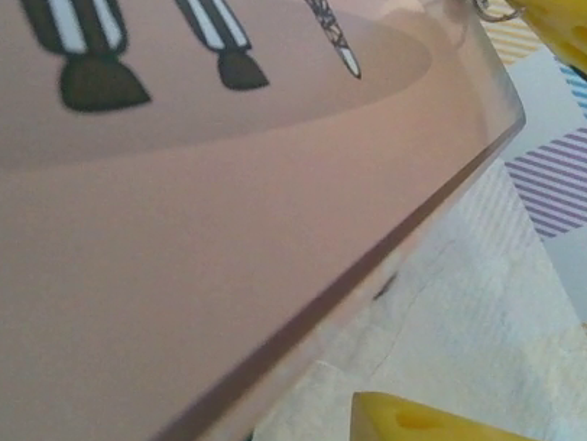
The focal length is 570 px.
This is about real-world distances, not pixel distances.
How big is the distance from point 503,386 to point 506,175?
27.3cm

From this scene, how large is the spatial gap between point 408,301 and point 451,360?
0.125 ft

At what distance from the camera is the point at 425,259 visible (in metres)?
0.293

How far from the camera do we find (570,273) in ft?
1.910

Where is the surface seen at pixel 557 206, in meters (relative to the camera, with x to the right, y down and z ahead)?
(0.264, -0.015, 0.583)

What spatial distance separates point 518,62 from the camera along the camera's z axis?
0.589 m

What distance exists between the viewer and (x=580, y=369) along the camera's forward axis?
44.9cm

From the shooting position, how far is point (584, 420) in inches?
15.87

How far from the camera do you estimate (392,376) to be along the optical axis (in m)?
0.218

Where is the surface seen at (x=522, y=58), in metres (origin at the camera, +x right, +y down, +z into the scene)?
(0.233, -0.165, 0.586)

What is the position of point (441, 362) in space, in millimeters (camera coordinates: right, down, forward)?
(66, 63, 257)

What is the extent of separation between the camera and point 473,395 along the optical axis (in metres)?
0.270

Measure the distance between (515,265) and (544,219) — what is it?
193 millimetres

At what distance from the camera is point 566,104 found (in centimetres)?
57.0

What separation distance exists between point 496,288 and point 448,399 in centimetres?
13.6

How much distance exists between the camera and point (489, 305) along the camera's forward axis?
0.342 m
